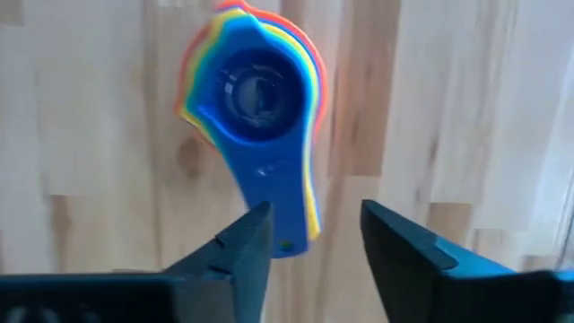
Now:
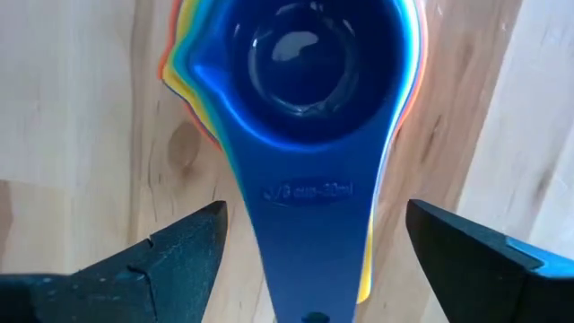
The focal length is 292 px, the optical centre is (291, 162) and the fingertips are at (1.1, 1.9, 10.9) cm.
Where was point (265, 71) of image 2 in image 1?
[236, 103]
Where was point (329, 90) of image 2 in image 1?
[271, 110]
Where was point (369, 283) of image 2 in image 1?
[316, 225]
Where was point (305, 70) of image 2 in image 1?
[259, 100]
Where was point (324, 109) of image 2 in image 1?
[270, 121]
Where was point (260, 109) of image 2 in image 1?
[236, 125]
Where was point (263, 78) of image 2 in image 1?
[236, 108]
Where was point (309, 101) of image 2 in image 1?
[262, 117]
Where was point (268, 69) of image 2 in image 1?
[237, 102]
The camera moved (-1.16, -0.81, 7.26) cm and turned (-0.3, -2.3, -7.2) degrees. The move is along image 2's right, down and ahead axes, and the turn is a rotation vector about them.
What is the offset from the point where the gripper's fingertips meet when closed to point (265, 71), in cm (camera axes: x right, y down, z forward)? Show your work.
Match in image 1: (236, 103)
Lens distortion: small
With the camera's turn undone = (236, 103) rotated by (0.3, 2.3, 7.2) degrees = (256, 96)
Parallax in y = 96 − 71 = 25 px
Pixels from centre = 96 − 162 = -66 px
Depth = (focal length × move down − pixels from centre × move ahead) / parallax = (292 × (-0.81) − (-66) × 7.26) / 25 = (-236.52 − (-479.16)) / 25 = 242.64 / 25 = 9.7 cm
Right of the camera = (x − centre x) × depth / focal length = (265 − 291) × 9.7 / 292 = -0.9 cm
Down from the camera = (y − centre y) × depth / focal length = (71 − 162) × 9.7 / 292 = -3.0 cm
Offset = (right, down, depth) − fingertips = (-0.9, -3.0, 9.7) − (1.1, 1.9, 10.9) = (-2.0, -4.9, -1.2) cm
Would the fingertips close on that exact spot? no
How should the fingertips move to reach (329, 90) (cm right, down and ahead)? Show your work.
Match in image 1: (271, 110)
Lens distortion: small
With the camera's turn undone = (271, 110) rotated by (0.3, 2.3, 7.2) degrees = (289, 107)
Parallax in x = 289 − 329 = -40 px
Pixels from centre = 289 − 291 = -2 px
Depth = (focal length × move right − pixels from centre × move ahead) / parallax = (292 × (-1.16) − (-2) × 7.26) / (-40) = (-338.72 − (-14.52)) / (-40) = -324.2 / (-40) = 8.1 cm
Right of the camera = (x − centre x) × depth / focal length = (329 − 291) × 8.1 / 292 = 1.1 cm
Down from the camera = (y − centre y) × depth / focal length = (90 − 162) × 8.1 / 292 = -2.0 cm
Offset = (right, down, depth) − fingertips = (1.1, -2.0, 8.1) − (1.1, 1.9, 10.9) = (0.0, -3.9, -2.8) cm
Would the fingertips close on that exact spot? no
